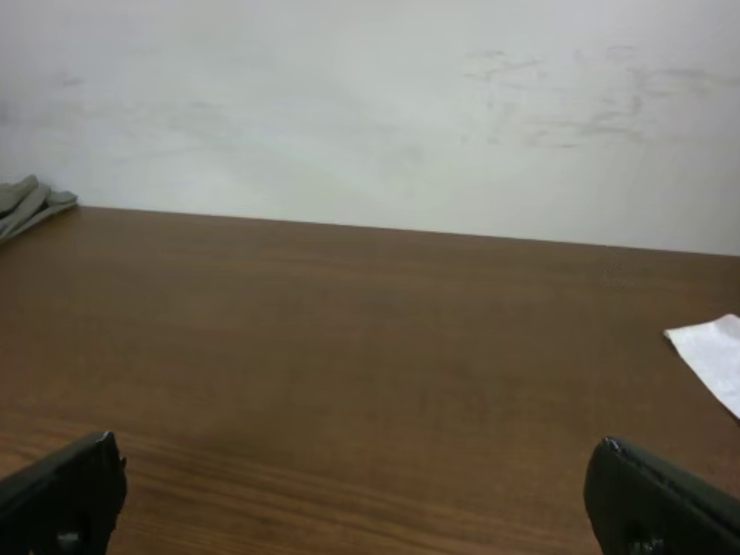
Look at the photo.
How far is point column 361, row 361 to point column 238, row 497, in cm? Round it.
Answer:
15 cm
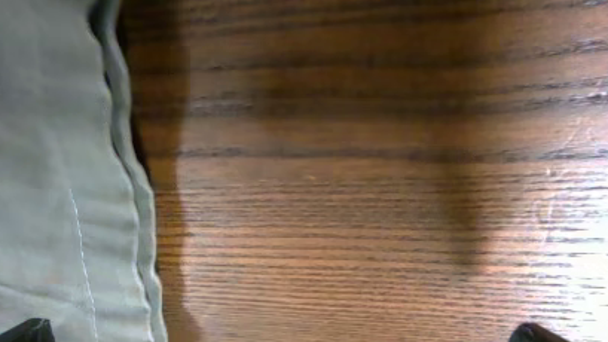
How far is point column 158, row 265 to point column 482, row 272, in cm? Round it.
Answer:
9 cm
